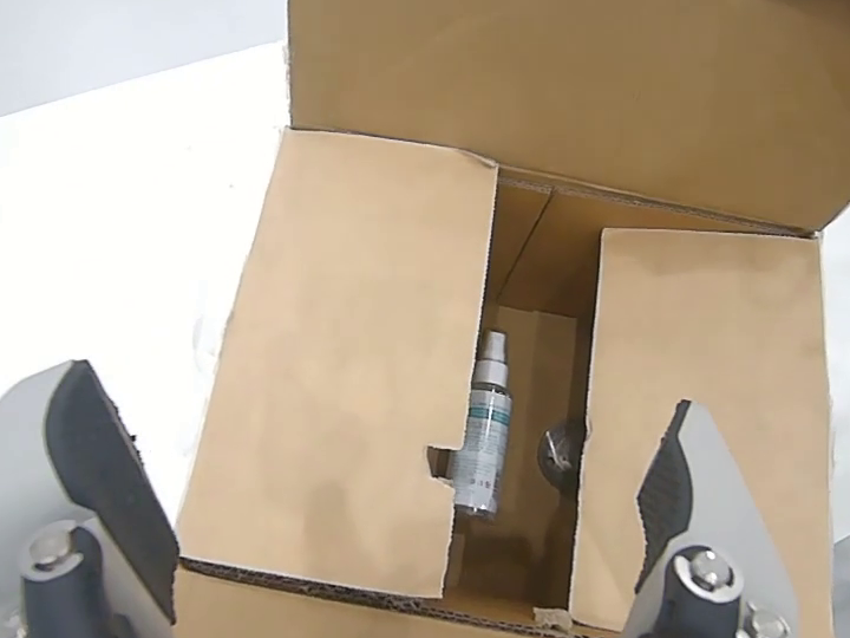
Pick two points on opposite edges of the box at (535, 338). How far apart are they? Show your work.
True size ≈ 30.8 cm
Opposite edges: (242, 277), (828, 399)
Size in pixels = √((828 - 242)² + (399 - 277)²) = 599 px
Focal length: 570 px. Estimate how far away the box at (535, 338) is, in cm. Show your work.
Depth = focal length · true size / size in pixels = 570 · 30.8 / 599 = 29.3 cm
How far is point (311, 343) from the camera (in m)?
0.270
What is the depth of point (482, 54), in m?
0.263
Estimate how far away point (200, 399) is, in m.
0.426
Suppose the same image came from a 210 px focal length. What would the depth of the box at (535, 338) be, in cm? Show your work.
Depth = focal length · true size / size in pixels = 210 · 30.8 / 599 = 10.8 cm
